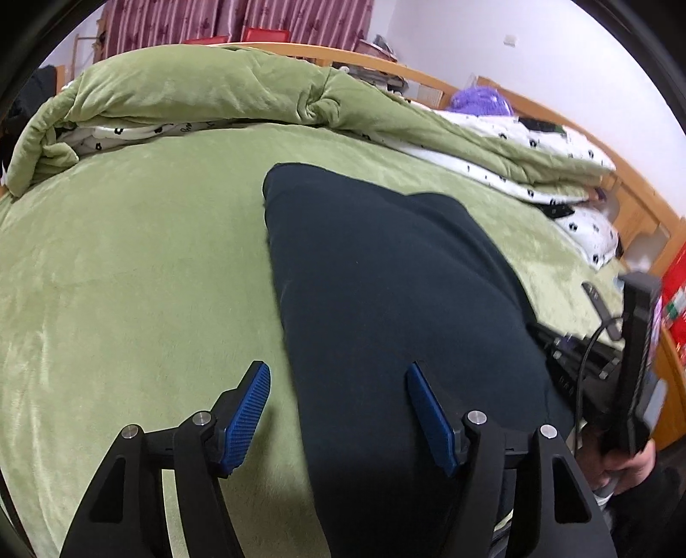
closer: the point at (x=435, y=158) or the point at (x=444, y=86): the point at (x=435, y=158)
camera range to the point at (x=411, y=369): 0.113 metres
farther one between the point at (x=383, y=453) and the point at (x=312, y=322): the point at (x=312, y=322)
the point at (x=160, y=186) camera depth: 0.288 metres
the point at (x=304, y=487) distance to camera: 0.121 metres
the point at (x=383, y=453) to the point at (x=304, y=487) straight line: 0.059 metres
